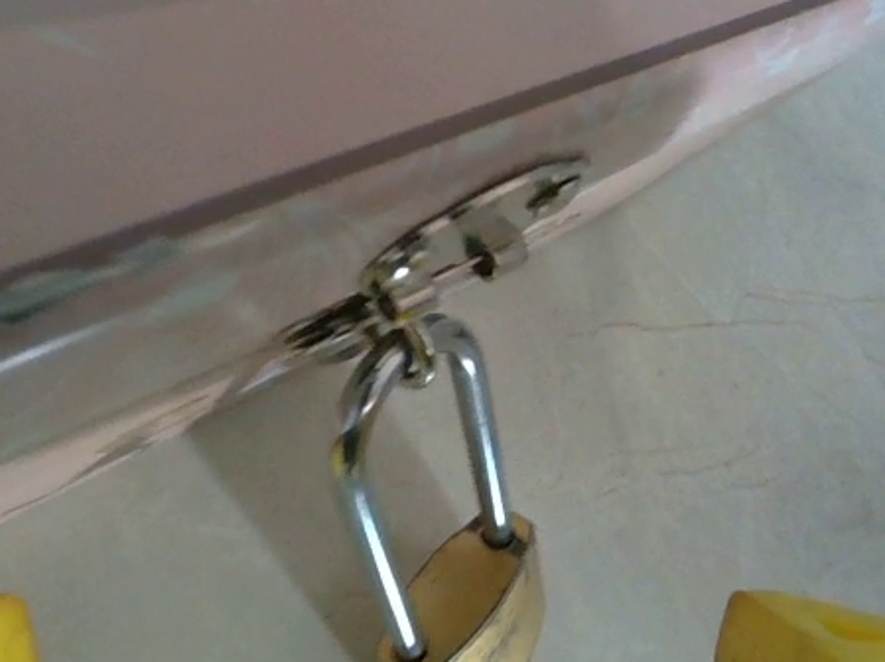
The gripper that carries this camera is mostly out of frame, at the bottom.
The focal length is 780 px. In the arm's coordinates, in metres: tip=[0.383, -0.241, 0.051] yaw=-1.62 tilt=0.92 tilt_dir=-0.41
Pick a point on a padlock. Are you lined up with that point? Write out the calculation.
Padlock: pixel (470, 627)
Going straight down, the gripper lands at: (293, 642)
Gap right in the image: about 0.022 m
Gap up in the image: about 0.002 m
Image right, in the arm's axes = (cos(yaw), sin(yaw)) = (cos(-1.62), sin(-1.62)) = (-0.049, -0.999)
Image up, in the arm's axes = (-sin(yaw), cos(yaw)) = (0.999, -0.049)
Move = gap right * image right + gap up * image up = 0.022 * (-0.049, -0.999) + 0.002 * (0.999, -0.049) = (0.001, -0.022) m
Target = tip + move = (0.383, -0.241) + (0.001, -0.022) = (0.384, -0.263) m
Distance to move = sqrt(0.001^2 + (-0.022)^2) = 0.022 m
Lined up (within 0.02 m)? 0.022 >= 0.02, so no
